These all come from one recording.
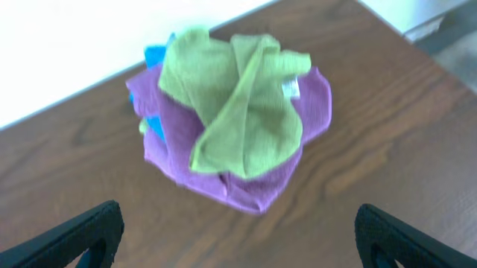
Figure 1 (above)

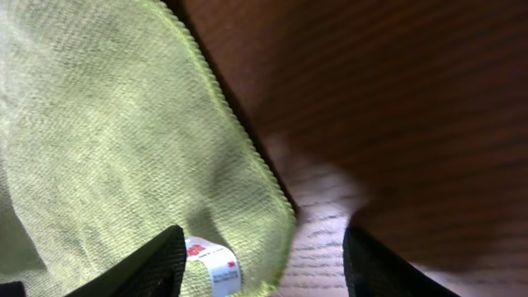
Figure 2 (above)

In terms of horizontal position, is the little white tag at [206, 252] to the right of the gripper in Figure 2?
No

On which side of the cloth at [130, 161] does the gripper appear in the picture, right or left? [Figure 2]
Right

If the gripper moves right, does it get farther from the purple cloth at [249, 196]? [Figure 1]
No

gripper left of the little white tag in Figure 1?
Yes

